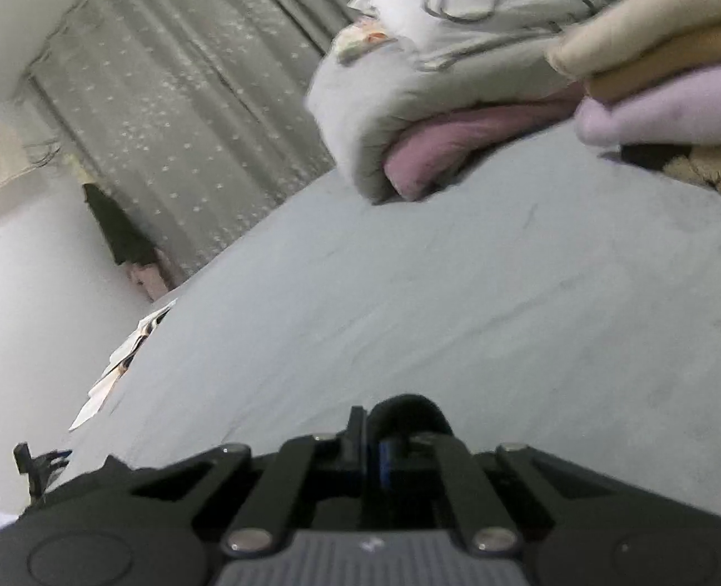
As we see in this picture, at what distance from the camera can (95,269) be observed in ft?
7.656

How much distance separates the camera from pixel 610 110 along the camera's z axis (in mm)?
253

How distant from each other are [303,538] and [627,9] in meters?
0.292

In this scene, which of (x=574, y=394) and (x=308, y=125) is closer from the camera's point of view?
(x=574, y=394)

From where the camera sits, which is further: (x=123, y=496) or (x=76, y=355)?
(x=76, y=355)

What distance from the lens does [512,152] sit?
457 mm

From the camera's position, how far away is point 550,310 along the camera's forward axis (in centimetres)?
21.9

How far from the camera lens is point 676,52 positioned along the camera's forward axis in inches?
6.22

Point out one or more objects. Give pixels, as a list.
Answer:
- garment (407,412)

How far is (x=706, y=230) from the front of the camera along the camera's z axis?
0.173 m

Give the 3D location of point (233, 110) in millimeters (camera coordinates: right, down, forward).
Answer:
(-778, -1129, 2290)

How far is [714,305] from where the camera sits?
0.457 feet

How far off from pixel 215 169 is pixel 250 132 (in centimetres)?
33.7

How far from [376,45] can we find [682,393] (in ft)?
2.187

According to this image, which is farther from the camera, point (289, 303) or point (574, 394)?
point (289, 303)

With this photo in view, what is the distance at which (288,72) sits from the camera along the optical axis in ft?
7.183

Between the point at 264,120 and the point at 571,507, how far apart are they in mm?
2582

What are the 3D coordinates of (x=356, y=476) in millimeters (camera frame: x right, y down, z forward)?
(-1, 42, 87)
